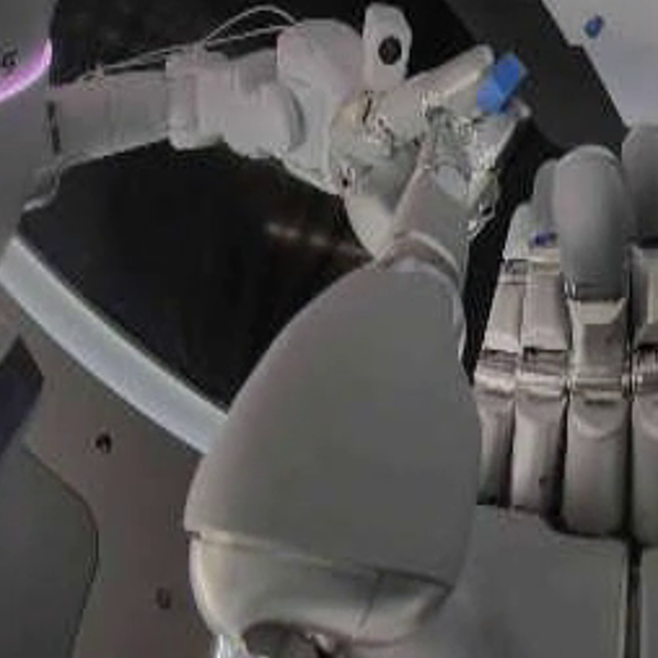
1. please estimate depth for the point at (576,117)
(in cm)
About 42.9 cm
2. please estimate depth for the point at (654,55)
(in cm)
About 16.2 cm
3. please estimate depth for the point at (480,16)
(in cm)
About 46.9 cm
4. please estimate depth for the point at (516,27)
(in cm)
About 38.7 cm
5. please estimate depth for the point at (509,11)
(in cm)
About 37.2 cm
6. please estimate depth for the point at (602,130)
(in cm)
About 37.2 cm
